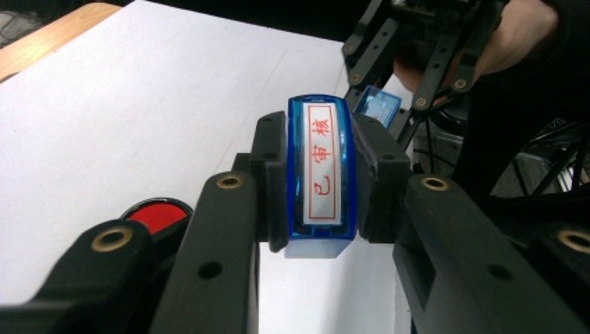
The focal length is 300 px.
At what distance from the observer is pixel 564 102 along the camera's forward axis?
0.29 m

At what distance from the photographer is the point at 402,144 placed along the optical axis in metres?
0.17

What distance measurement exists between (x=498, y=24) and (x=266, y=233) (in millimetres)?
187

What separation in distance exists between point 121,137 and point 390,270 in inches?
11.93

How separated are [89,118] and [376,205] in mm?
365

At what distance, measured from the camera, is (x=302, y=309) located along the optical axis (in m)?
0.23

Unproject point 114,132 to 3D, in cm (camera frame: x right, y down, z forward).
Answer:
(-19.8, -3.8, 32.9)

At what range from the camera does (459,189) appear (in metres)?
0.08

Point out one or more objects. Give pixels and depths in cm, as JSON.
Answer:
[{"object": "blue stamp", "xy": [320, 176], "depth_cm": 9.9}]

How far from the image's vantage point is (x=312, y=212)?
98mm

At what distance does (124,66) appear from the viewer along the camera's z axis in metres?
0.41

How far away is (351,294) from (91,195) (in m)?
0.25

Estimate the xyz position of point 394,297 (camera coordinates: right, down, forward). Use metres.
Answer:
(0.080, 0.104, 0.240)

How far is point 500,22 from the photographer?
7.04 inches

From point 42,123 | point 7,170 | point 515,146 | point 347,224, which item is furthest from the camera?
point 515,146

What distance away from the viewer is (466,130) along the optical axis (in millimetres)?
407

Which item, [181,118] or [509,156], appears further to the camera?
[509,156]

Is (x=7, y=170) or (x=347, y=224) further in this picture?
(x=7, y=170)
